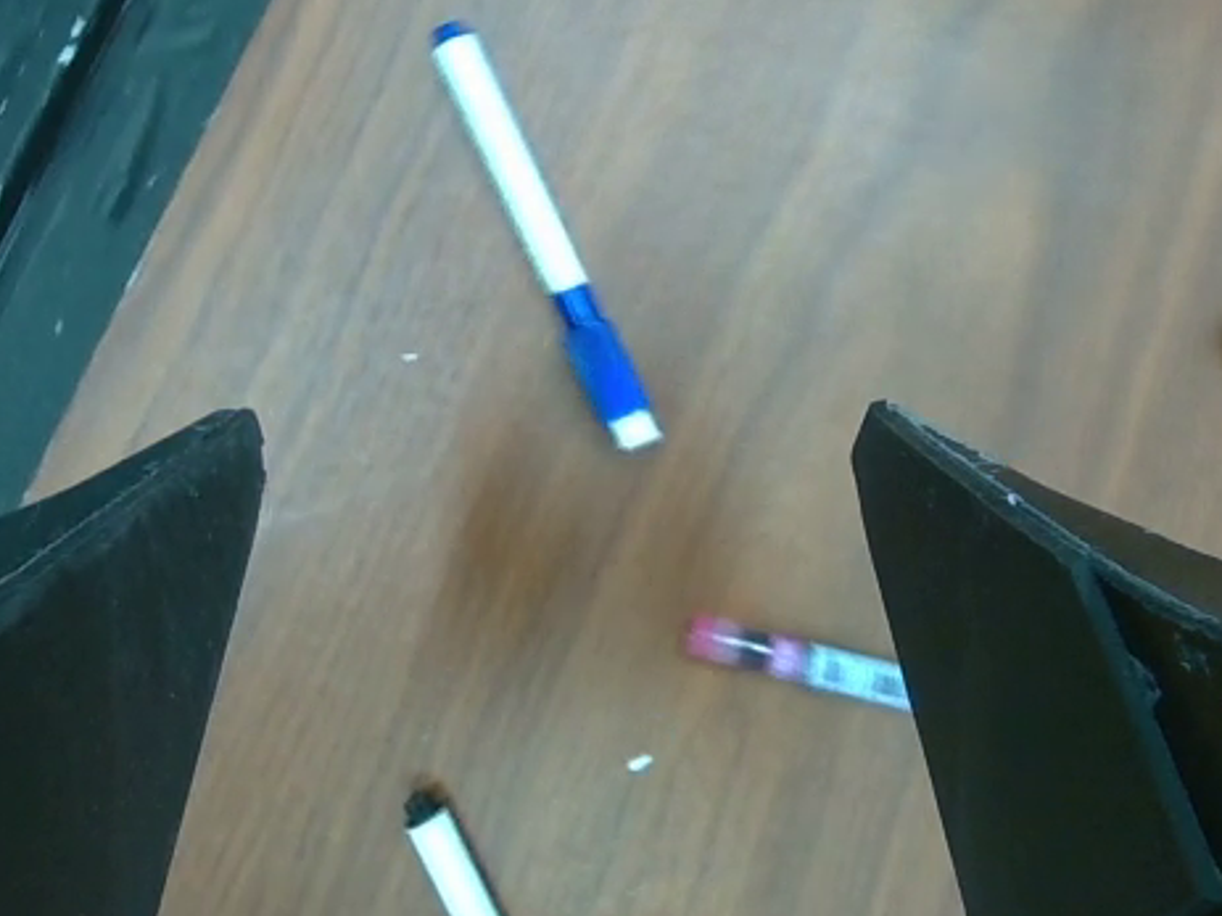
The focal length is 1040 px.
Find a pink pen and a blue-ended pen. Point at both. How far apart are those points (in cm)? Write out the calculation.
Pink pen: at (816, 666), depth ≈ 24.1 cm
Blue-ended pen: at (600, 357), depth ≈ 24.1 cm
Difference in the image plane ≈ 8.8 cm
Depth difference = 24.1 - 24.1 = 0.0 cm
Total distance = √(difference in the image plane² + depth difference²) = √(8.8² + 0.0²) = 8.8 cm
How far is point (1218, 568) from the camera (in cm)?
8.8
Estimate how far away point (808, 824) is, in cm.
24.6
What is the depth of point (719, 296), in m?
0.255
